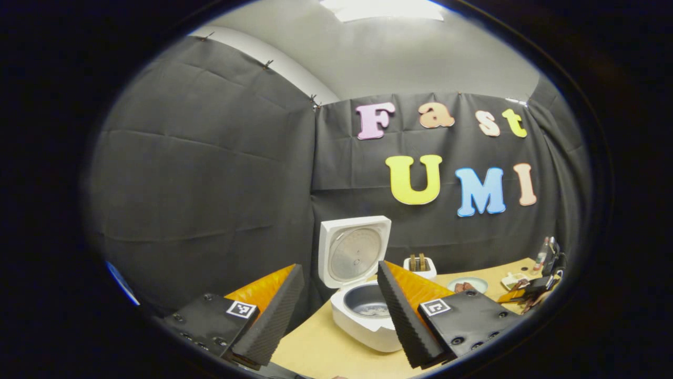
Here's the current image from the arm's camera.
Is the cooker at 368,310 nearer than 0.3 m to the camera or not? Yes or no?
No
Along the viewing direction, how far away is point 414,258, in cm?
It's 64.4 cm away.
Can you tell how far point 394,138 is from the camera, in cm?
It's 102.6 cm away.
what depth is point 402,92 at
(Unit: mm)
The depth is 1050 mm.
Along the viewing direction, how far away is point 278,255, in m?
Around 0.857 m.
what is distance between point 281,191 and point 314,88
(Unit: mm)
About 2428 mm apart.
